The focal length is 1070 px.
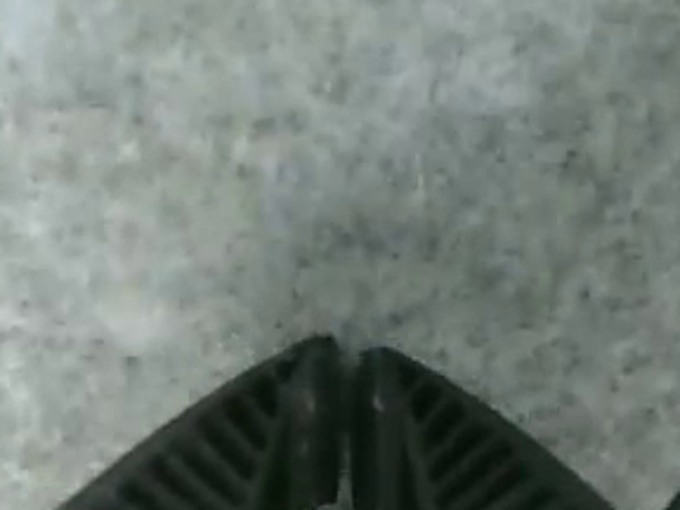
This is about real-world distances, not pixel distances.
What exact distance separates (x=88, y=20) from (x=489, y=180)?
51mm

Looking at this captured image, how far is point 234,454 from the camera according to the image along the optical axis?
0.110 metres

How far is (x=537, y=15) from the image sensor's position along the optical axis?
0.412 ft

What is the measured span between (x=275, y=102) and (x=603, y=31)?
40mm

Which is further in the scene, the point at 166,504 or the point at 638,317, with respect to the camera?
the point at 638,317

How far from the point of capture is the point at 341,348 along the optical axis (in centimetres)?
13.2

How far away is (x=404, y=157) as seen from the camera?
0.129 metres

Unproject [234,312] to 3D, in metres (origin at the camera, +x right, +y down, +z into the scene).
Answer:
(-0.013, 0.007, 0.132)

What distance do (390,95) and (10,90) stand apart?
45 millimetres

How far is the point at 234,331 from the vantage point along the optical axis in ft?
0.434

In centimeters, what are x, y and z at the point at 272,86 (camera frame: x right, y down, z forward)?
(-0.8, -2.0, 12.7)

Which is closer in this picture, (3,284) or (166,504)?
(166,504)

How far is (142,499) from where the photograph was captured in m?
0.102

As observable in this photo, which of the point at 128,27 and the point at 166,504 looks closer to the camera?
the point at 166,504

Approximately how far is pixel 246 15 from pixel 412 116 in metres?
0.023

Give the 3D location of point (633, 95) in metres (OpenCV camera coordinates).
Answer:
(0.035, -0.019, 0.127)

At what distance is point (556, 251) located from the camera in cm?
13.0

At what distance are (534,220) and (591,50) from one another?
0.022 meters

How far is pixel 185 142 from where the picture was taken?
0.129m

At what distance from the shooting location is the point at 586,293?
5.17 inches
